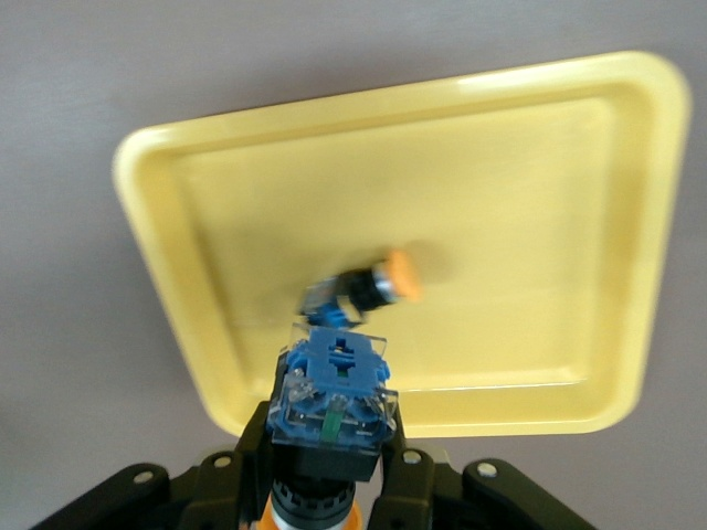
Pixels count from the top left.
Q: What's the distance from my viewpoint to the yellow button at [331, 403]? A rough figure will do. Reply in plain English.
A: It's 12 cm away.
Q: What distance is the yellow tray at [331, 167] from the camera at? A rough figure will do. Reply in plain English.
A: About 28 cm from the camera.
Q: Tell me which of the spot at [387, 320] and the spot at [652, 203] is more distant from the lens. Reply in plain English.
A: the spot at [387, 320]
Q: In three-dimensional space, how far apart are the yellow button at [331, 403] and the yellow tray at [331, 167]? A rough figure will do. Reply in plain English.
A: It's about 19 cm.
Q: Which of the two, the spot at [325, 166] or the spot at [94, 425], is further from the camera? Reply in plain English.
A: I think the spot at [94, 425].
